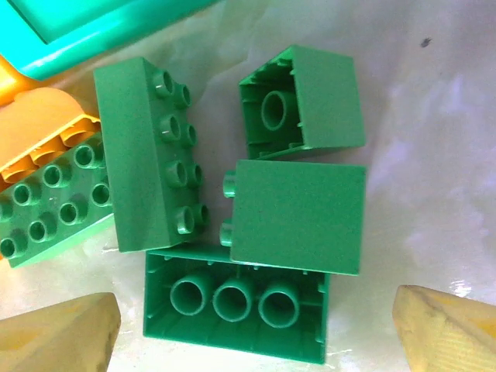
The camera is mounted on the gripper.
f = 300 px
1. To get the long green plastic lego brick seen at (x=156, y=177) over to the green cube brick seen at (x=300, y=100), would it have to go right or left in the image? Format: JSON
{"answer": "right"}
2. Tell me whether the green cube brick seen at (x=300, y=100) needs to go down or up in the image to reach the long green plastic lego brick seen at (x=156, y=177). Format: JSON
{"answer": "down"}
